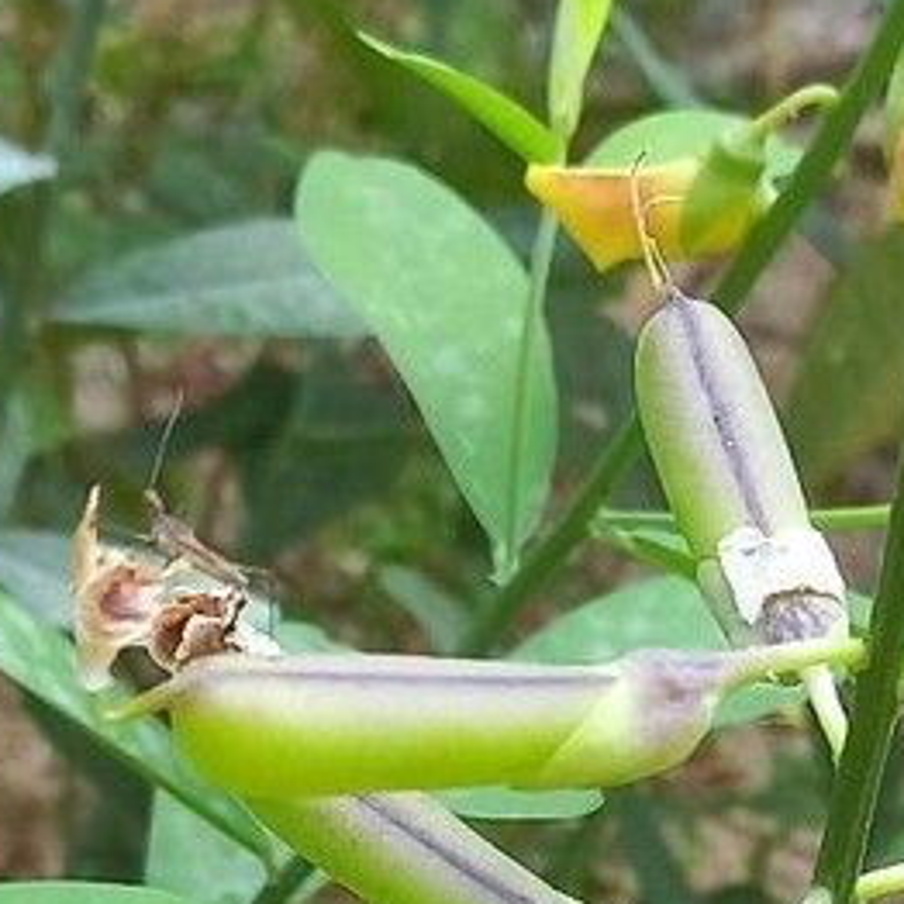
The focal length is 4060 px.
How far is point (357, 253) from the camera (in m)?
0.393
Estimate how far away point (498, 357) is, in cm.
40.0
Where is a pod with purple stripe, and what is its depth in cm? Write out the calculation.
Location: (450, 719)
Edge pixels: (139, 705), (850, 650)
Size in pixels = √((850 − 139)² + (705 − 650)²) = 713 px
True size ≈ 4.9 cm
Depth = focal length × true size / size in pixels = 4060 × 4.9 / 713 = 27.9 cm
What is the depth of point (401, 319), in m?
0.394
